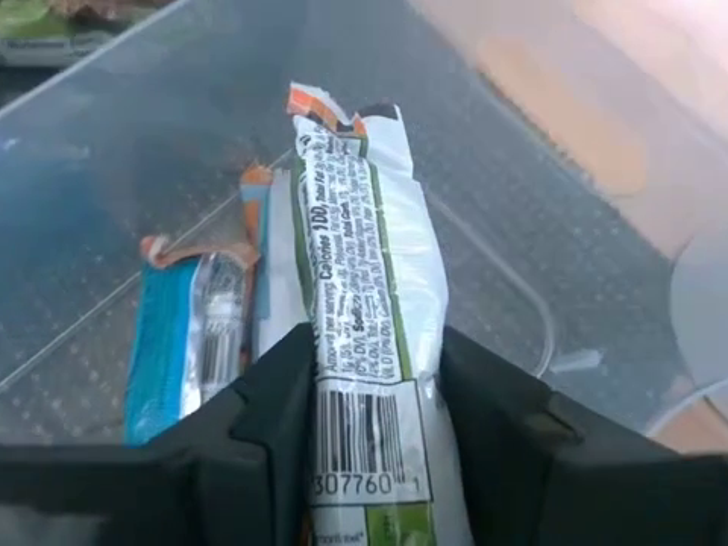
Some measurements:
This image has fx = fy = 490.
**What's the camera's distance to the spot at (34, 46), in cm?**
The camera is 15.5 cm from the spot at (34, 46).

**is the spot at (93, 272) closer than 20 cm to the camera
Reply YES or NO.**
YES

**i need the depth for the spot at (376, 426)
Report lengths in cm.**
Estimated at 8.1 cm.

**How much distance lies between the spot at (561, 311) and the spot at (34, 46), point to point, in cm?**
I'd say 20.6 cm.

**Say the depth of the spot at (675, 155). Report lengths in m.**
Estimated at 0.222 m.

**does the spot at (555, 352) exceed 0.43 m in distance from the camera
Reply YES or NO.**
NO

